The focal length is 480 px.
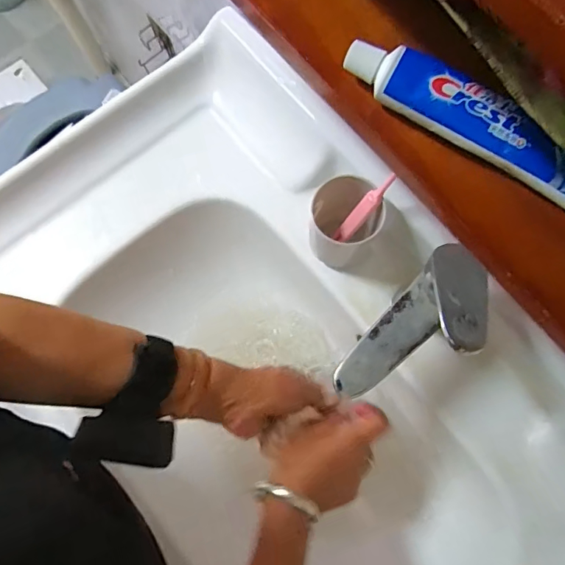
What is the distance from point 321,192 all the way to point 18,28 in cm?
155.0

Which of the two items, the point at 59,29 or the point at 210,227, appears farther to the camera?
the point at 59,29

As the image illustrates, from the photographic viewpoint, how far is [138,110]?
0.567 meters

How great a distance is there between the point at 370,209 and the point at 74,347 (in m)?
0.292

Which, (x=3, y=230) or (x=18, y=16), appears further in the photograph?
(x=18, y=16)

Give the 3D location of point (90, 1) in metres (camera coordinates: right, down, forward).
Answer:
(-0.511, -0.748, 1.282)

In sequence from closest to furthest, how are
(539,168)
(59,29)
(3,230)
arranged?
(539,168)
(3,230)
(59,29)

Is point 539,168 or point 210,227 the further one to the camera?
point 210,227

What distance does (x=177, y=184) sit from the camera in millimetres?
583

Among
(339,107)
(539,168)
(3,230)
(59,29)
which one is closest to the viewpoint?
(539,168)

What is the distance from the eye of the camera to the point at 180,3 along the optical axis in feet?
4.298

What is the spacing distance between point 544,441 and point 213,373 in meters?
0.368

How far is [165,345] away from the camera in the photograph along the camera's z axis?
1.299 ft

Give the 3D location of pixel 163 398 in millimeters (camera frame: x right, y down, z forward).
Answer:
(-94, 92, 383)

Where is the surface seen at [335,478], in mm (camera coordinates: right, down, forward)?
(49, 180, 440)

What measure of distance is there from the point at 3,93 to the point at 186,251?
1306 millimetres

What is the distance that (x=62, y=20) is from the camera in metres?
1.481

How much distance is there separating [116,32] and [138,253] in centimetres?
112.5

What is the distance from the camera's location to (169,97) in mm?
571

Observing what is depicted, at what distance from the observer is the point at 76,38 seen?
1525mm

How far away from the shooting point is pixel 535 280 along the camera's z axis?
234 mm

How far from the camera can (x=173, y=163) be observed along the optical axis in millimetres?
582

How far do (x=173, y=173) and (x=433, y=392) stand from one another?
39.6 cm
